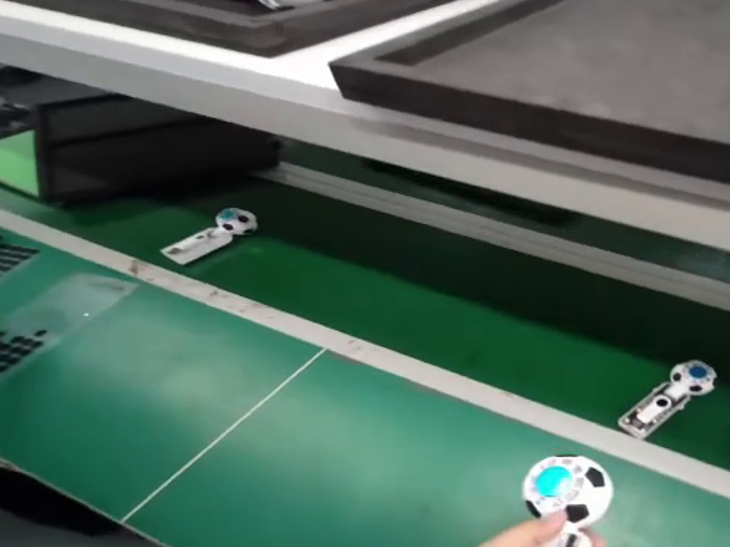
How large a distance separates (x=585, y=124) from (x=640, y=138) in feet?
0.094

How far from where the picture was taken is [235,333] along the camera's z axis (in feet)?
2.844

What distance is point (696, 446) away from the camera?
508 millimetres

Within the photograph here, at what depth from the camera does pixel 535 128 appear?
0.244 meters

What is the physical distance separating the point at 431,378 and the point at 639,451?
1.075 ft

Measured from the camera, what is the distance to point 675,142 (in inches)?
7.63

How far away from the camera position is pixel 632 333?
1041 mm

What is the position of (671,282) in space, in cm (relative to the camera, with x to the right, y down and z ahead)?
(51.2, 0.7, 69.7)

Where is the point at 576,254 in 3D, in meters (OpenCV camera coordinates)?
(0.379, -0.059, 0.820)

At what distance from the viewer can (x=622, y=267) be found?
766 millimetres

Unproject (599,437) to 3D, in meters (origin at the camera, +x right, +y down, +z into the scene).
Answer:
(0.292, 0.288, 0.532)

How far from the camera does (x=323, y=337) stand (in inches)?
32.38

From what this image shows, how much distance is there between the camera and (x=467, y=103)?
265 mm

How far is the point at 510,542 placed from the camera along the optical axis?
256mm
